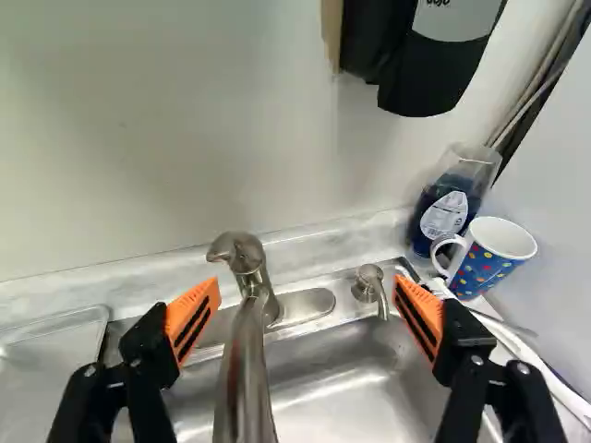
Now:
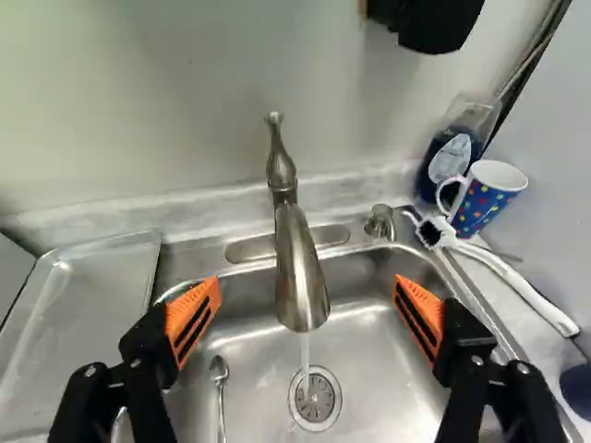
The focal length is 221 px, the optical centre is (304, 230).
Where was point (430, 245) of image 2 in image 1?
hidden
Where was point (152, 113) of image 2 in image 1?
[82, 183]
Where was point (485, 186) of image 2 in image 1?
[488, 253]
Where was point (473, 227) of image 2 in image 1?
[476, 290]
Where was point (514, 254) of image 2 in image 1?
[527, 326]
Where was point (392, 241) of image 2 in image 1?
[384, 310]
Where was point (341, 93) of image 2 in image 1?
[314, 149]
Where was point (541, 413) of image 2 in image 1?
on the gripper
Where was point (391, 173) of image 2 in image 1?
[379, 226]
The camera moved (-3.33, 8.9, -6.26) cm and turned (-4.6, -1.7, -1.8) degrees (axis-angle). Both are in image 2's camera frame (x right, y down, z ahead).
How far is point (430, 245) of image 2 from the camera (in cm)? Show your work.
In image 1: hidden, so can't triangulate
Estimated depth: about 43.8 cm
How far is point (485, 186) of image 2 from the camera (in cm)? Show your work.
In image 1: (488, 253)
Lens distortion: small
Without the rotation = (488, 253) rotated by (4.6, 1.7, 1.8) degrees = (498, 242)
Parallax in y = 242 - 186 = 56 px
Pixels from centre = 242 - 230 = 12 px
Depth = (focal length * move down - pixels from centre * move ahead) / parallax = (221 * 8.9 - 12 * (-6.26)) / 56 = (1966.9 - (-75.12)) / 56 = 2042.02 / 56 = 36.5 cm
